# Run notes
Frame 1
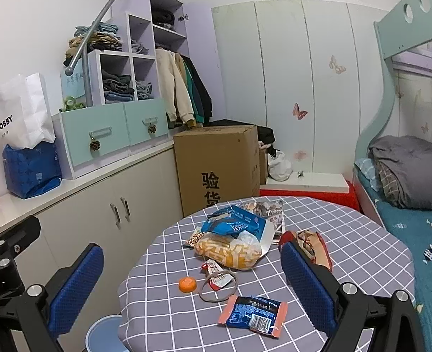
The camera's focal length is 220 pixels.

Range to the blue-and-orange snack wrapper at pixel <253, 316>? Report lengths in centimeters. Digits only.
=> 25.1
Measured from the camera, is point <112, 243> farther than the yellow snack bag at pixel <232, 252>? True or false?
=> True
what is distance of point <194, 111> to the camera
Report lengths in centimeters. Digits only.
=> 141.8
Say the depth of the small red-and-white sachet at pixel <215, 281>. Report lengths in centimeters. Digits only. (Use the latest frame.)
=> 34.3
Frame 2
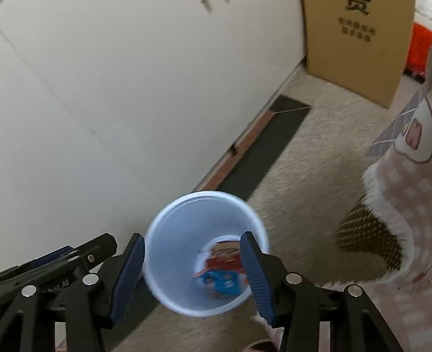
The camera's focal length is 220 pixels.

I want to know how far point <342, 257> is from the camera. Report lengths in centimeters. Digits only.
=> 54.1
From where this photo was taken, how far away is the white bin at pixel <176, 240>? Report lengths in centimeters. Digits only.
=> 51.1
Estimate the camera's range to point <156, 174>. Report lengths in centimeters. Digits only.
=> 52.1
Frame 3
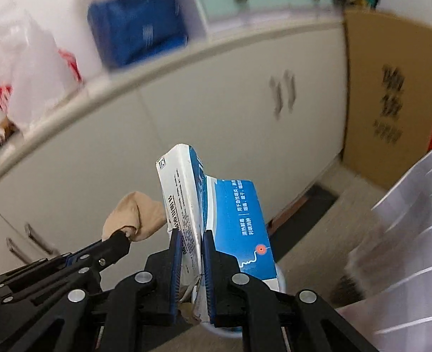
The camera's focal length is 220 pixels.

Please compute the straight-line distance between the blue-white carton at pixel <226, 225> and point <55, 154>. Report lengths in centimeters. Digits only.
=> 34.7
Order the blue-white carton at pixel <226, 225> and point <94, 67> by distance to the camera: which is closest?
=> blue-white carton at pixel <226, 225>
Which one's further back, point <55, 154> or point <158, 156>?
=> point <158, 156>
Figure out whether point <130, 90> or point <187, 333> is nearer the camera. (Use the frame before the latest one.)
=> point <130, 90>
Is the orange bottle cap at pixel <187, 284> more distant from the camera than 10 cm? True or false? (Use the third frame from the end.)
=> True
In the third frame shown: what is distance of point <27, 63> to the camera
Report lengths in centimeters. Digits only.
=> 29.3
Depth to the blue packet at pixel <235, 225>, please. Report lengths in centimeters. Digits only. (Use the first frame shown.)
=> 39.5
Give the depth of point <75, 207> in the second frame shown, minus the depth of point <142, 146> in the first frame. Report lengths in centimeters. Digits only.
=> -82.2
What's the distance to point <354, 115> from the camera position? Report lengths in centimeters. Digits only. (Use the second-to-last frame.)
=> 75.0
